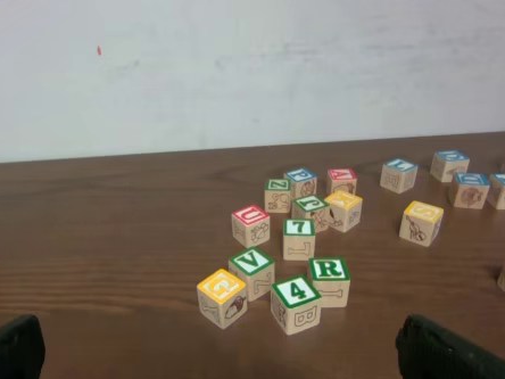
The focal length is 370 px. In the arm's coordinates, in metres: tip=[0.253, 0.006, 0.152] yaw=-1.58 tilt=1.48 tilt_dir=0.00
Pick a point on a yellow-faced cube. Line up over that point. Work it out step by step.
Yellow-faced cube: pixel (222, 289)
Where the gripper would land: below the picture
Gap right in the picture ≈ -0.003 m
Gap up in the picture ≈ 0.155 m
Picture right, in the arm's axes = (cos(yaw), sin(yaw)) = (cos(-1.58), sin(-1.58)) = (-0.009, -1.000)
Picture up, in the arm's axes = (-sin(yaw), cos(yaw)) = (1.000, -0.009)
Move = gap right * picture right + gap up * picture up = -0.003 * (-0.009, -1.000) + 0.155 * (1.000, -0.009) = (0.155, 0.002) m
New position = tip + move = (0.253, 0.006) + (0.155, 0.002) = (0.408, 0.008) m
Distance to move = sqrt(0.155^2 + 0.002^2) = 0.155 m
Lined up to begin with (within 0.02 m)? 0.155 >= 0.02, so no
